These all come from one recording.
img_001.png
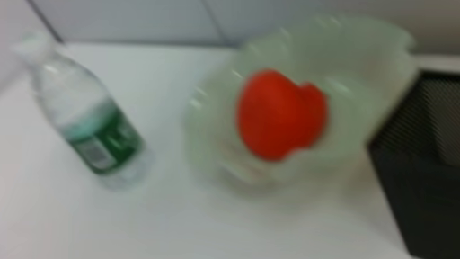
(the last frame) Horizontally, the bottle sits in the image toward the left.
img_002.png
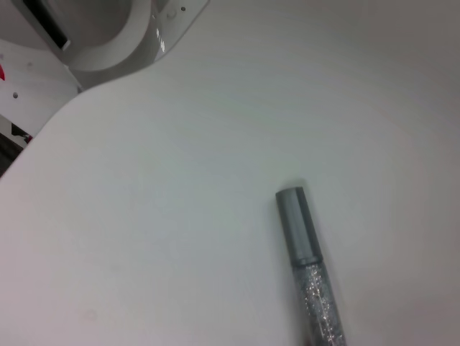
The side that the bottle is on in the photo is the right.
